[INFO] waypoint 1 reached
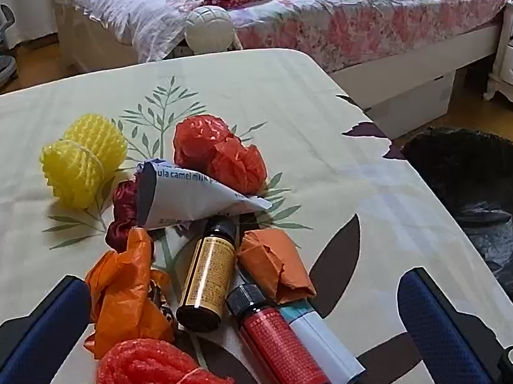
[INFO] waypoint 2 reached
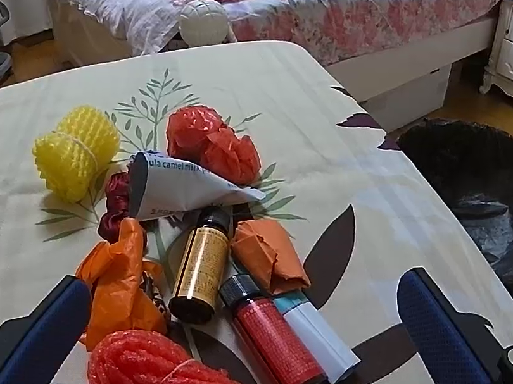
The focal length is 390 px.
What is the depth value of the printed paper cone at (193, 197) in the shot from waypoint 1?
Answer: approx. 22.3 centimetres
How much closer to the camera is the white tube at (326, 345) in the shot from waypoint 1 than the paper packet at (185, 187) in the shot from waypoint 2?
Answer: 4.6 centimetres
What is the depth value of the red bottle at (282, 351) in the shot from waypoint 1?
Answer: approx. 16.5 centimetres
